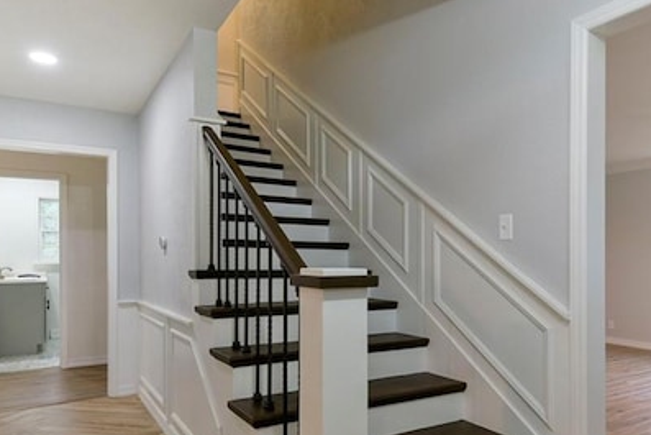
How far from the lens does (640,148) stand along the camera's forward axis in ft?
18.5

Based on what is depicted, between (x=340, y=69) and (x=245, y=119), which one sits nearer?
(x=340, y=69)

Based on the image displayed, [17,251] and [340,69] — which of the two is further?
[17,251]

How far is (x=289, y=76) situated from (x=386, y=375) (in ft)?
9.18

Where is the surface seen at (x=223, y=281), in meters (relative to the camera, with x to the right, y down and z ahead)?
(-0.52, 0.34, 2.54)

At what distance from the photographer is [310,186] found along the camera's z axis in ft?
12.2

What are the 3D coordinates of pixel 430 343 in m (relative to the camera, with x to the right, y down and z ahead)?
(0.55, 0.66, 2.48)

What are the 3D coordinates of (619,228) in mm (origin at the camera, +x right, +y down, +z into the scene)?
(4045, 165, 6533)

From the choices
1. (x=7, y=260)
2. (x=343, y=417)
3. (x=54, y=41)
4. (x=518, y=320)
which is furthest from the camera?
(x=7, y=260)

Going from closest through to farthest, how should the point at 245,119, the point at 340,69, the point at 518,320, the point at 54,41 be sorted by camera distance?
the point at 518,320 → the point at 54,41 → the point at 340,69 → the point at 245,119

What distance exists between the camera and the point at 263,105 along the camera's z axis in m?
4.69

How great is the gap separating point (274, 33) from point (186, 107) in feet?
6.66

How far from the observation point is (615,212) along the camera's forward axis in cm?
655

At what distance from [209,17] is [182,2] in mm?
181

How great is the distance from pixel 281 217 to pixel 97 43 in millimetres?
1494

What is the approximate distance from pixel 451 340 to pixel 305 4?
3.04 meters

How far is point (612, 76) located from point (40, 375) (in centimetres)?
566

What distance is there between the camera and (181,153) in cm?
296

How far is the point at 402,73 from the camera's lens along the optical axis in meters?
2.91

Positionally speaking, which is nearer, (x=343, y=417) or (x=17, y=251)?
(x=343, y=417)

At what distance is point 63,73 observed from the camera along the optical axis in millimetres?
3446

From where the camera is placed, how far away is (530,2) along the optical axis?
211 centimetres

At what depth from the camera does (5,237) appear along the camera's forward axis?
6.81 m
